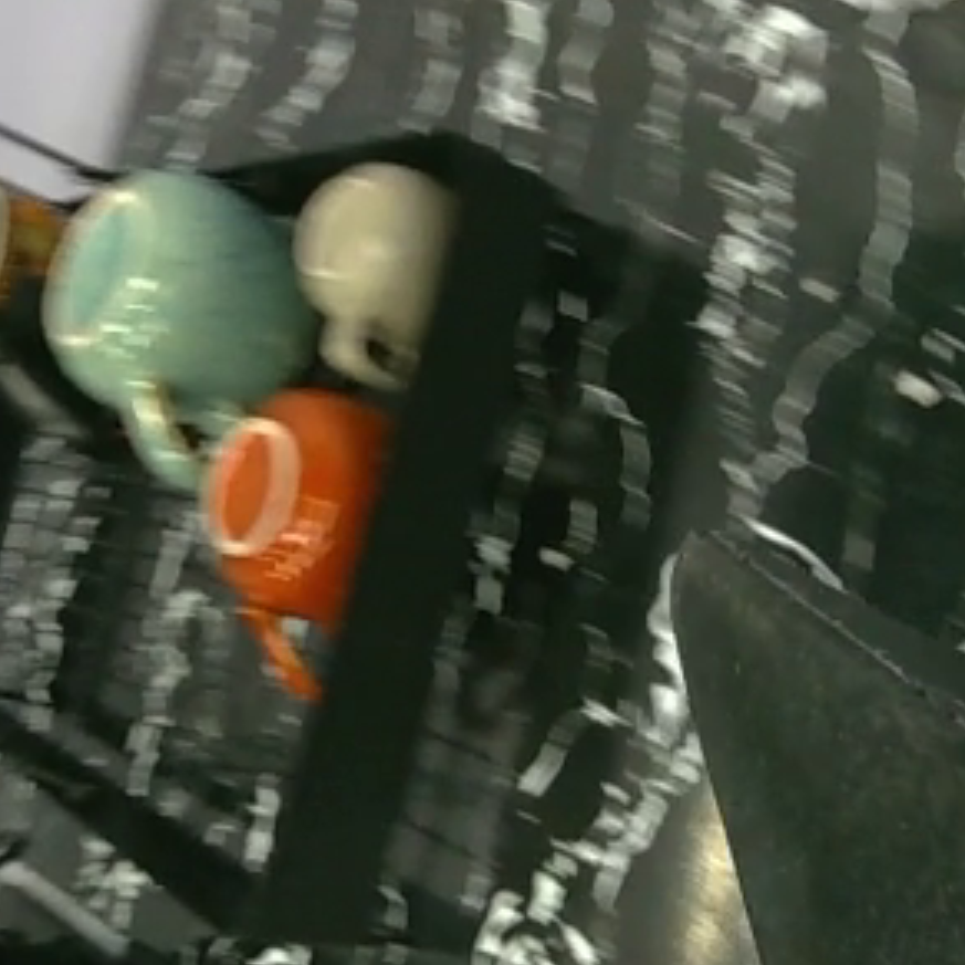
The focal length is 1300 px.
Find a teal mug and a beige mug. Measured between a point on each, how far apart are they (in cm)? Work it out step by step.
Teal mug: at (180, 316), depth ≈ 52.9 cm
Beige mug: at (379, 223), depth ≈ 46.4 cm
Gap in the image plane ≈ 8.3 cm
Depth gap = 52.9 - 46.4 = 6.5 cm
Distance = √(gap in the image plane² + depth gap²) = √(8.3² + 6.5²) = 10.5 cm
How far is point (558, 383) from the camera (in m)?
0.48
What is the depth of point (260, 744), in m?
0.55
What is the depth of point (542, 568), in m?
0.46
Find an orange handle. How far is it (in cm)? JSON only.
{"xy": [283, 661], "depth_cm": 45.8}
